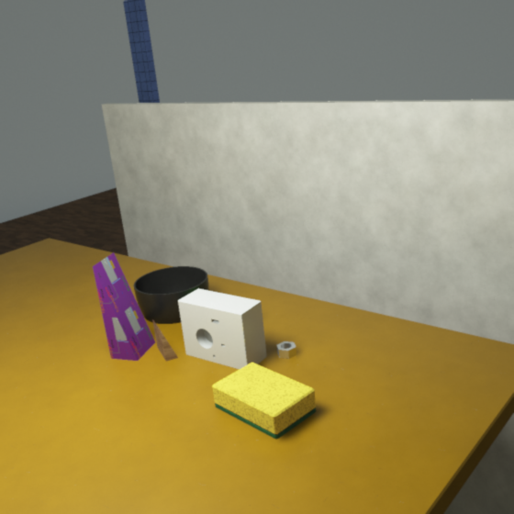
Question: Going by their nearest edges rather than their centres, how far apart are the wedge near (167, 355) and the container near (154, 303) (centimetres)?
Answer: 6.9 cm

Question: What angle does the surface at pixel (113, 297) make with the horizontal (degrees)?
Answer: 74°

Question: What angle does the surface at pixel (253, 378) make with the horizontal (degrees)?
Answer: 0°

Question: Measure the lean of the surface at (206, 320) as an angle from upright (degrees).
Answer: 0°

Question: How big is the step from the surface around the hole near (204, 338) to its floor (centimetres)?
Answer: 1.7 cm

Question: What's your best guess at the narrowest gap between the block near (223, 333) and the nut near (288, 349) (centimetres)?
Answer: 1.7 cm

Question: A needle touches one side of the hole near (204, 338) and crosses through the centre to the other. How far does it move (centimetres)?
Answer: 3.1 cm

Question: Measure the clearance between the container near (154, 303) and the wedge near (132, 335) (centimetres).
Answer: 5.4 cm

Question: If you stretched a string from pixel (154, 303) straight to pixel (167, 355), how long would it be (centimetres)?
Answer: 13.0 cm

